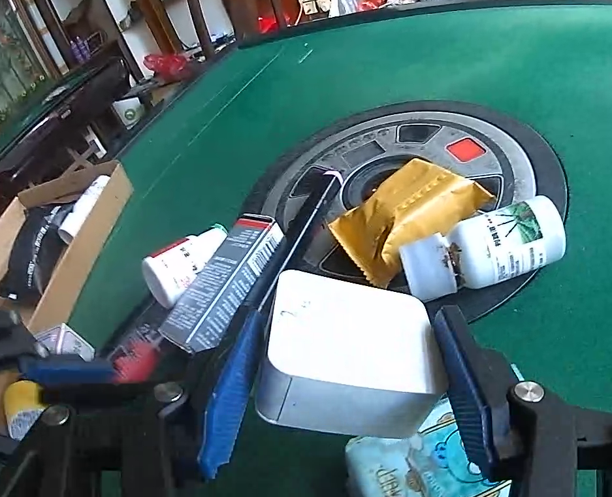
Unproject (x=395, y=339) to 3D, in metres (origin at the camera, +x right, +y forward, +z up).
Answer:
(0.026, 0.116, -0.028)

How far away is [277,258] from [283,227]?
41 mm

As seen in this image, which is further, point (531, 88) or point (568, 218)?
point (531, 88)

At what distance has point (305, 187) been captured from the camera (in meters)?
0.298

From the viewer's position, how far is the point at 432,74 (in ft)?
1.170

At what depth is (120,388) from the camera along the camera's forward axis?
0.191m

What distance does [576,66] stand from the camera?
0.935ft

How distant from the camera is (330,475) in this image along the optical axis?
15.6cm

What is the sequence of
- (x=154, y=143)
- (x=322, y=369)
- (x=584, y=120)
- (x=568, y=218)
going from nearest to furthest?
(x=322, y=369) < (x=568, y=218) < (x=584, y=120) < (x=154, y=143)

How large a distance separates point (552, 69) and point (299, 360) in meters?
0.354

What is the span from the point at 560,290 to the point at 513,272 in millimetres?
30

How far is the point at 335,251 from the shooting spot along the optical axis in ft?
0.796

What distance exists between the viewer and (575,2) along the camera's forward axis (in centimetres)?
37.9

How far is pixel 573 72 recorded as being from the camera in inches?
10.97

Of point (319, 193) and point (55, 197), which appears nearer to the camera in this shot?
point (319, 193)

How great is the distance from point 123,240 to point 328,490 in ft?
0.958

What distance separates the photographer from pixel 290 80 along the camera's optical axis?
1.545ft

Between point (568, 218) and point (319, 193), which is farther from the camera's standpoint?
point (319, 193)

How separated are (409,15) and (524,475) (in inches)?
24.02

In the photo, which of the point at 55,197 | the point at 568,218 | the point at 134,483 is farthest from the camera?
the point at 55,197

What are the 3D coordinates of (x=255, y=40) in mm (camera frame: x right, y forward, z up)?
(-101, 665, 377)

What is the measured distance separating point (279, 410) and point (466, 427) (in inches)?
1.97

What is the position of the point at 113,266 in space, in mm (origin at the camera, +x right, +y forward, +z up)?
(-171, 331, -19)
